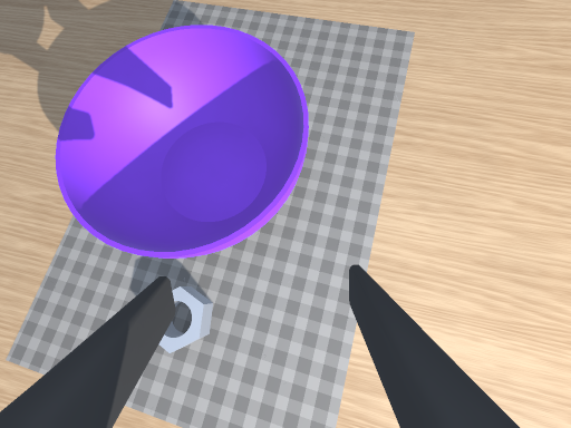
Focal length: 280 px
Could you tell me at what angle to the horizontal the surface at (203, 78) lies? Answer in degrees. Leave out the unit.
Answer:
60
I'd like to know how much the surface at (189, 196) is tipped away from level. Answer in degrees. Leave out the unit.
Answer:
0
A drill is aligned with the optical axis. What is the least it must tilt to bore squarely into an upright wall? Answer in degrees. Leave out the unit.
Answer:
74
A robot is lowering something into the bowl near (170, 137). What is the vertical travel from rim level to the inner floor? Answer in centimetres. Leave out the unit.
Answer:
6.6
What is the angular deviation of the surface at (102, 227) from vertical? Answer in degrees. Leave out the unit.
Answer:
7
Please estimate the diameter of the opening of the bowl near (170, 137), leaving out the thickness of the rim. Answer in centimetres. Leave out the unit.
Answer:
16.1
